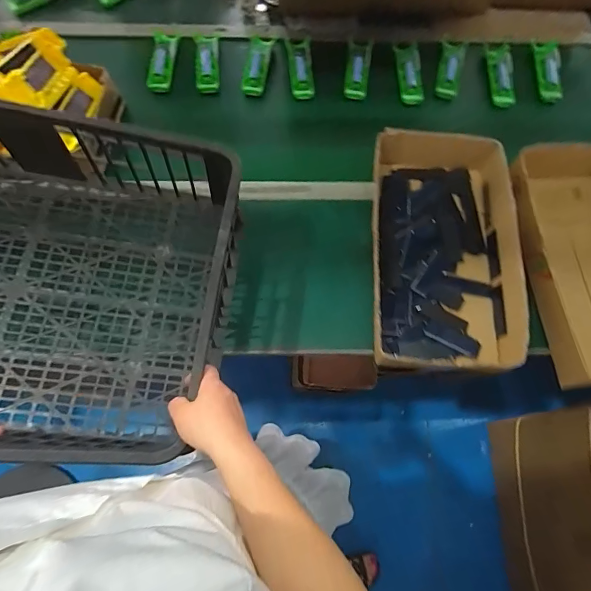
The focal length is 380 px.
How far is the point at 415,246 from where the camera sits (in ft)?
2.184

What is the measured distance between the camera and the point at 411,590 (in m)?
1.082

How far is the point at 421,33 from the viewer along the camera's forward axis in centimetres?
93.0

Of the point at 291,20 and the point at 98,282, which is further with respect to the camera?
the point at 291,20

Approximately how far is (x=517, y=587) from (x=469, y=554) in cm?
14.5

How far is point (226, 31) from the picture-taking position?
0.945 metres

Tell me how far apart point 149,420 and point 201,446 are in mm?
193

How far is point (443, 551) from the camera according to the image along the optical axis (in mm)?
1117

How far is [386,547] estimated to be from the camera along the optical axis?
115.7cm

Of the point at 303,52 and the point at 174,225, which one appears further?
the point at 303,52

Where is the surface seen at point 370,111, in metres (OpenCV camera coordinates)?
(0.170, -0.403, 0.853)

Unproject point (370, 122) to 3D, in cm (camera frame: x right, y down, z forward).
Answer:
(17.2, -38.2, 85.9)

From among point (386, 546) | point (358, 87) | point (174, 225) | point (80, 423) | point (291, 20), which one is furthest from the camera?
point (386, 546)

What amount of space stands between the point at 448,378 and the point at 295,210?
79.5 centimetres

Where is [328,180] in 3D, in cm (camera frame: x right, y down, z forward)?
(7.0, -22.9, 77.3)

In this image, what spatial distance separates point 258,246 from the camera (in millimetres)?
694

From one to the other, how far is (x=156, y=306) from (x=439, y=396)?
3.249ft

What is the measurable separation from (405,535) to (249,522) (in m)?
1.117

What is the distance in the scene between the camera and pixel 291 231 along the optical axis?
71.2 cm

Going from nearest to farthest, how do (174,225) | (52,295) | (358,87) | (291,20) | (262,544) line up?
(262,544), (52,295), (174,225), (358,87), (291,20)

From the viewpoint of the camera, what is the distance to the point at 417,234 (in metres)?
0.674

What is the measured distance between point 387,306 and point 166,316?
347mm

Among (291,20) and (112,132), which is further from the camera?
(291,20)
